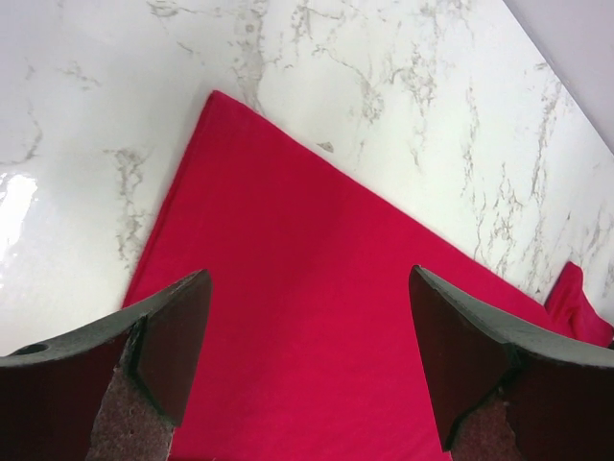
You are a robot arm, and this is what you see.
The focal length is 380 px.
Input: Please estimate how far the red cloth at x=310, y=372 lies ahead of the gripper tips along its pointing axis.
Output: 1.0 centimetres
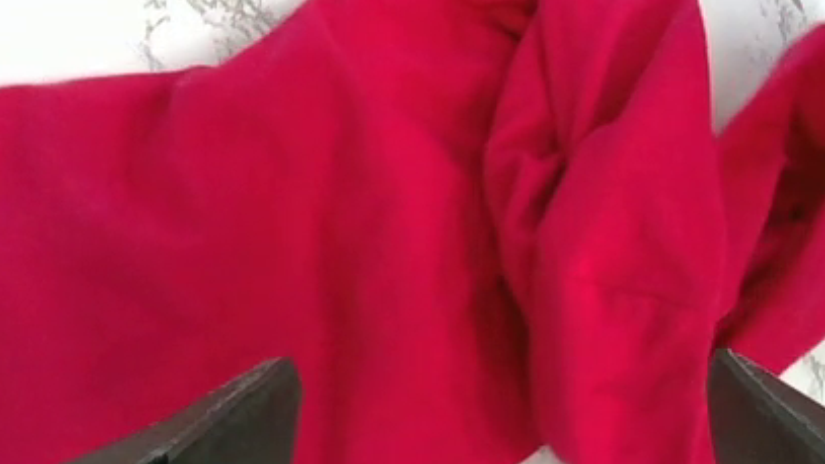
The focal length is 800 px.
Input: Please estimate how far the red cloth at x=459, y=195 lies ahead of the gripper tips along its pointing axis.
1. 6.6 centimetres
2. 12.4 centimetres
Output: 2
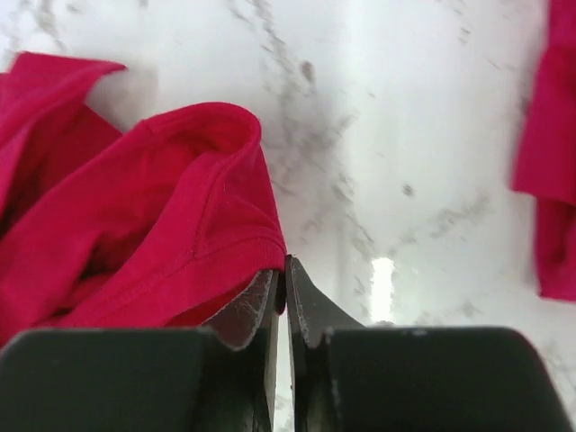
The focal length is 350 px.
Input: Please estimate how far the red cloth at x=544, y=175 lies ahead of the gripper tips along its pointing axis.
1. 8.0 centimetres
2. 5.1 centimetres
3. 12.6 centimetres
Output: 2
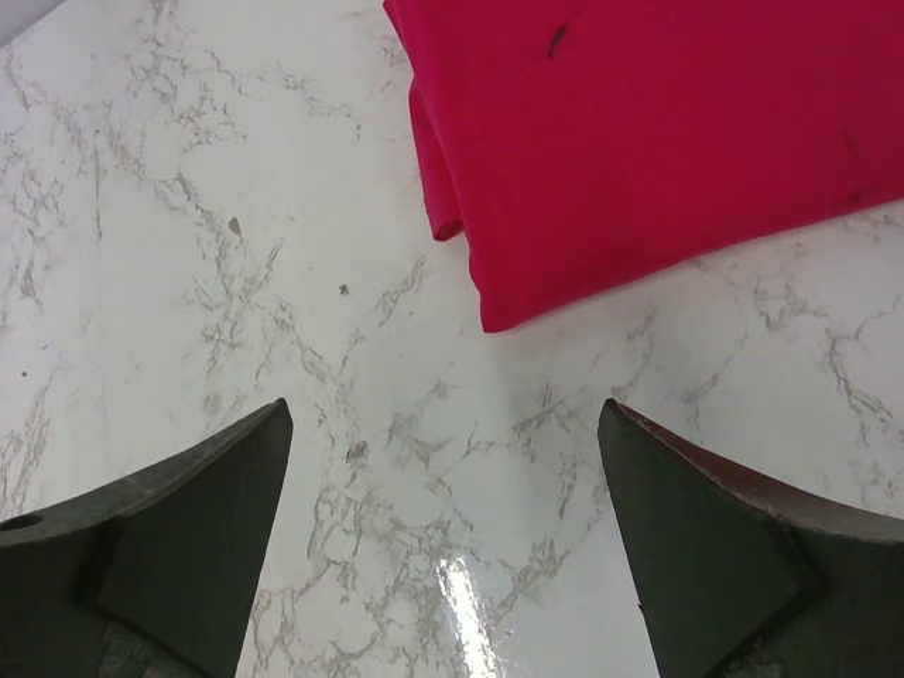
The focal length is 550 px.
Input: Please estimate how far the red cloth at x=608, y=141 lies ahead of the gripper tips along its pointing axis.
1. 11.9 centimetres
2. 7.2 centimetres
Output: 1
